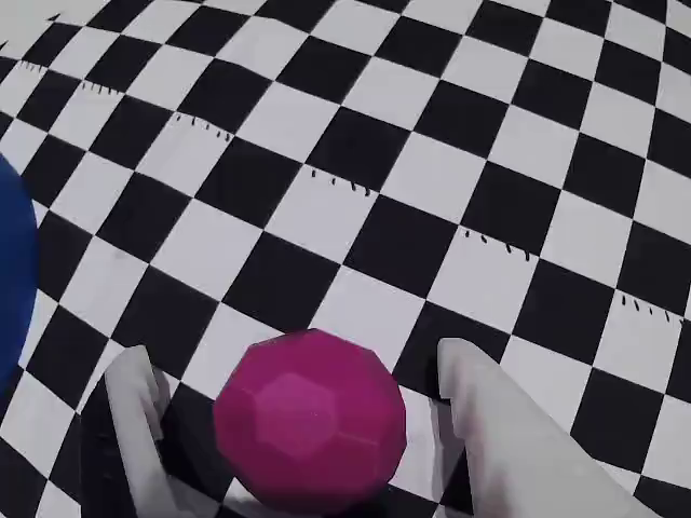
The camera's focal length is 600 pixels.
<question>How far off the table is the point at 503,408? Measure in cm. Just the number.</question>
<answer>3.1</answer>
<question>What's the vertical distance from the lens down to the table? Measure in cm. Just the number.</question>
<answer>12.1</answer>
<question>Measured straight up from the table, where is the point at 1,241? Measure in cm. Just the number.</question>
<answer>1.9</answer>
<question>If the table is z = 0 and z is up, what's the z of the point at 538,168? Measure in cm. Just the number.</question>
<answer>0.0</answer>
